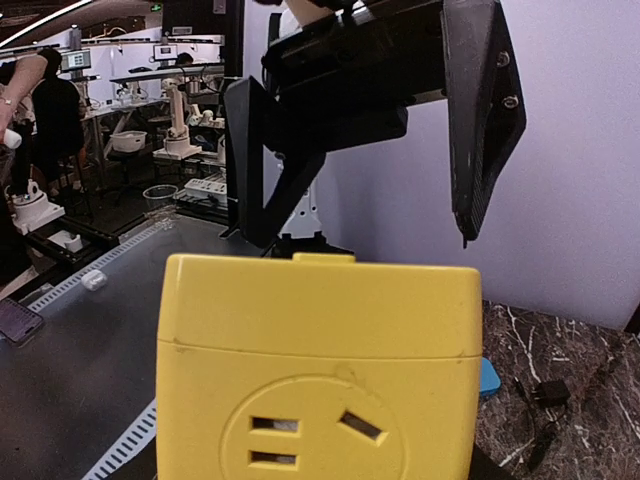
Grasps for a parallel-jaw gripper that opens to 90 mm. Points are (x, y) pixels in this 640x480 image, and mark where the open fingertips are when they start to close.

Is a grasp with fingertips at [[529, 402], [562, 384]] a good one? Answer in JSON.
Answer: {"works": true}

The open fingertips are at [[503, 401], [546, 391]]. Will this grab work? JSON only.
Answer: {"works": false, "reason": "finger_hits_object"}

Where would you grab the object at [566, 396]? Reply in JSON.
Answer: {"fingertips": [[539, 377], [560, 417]]}

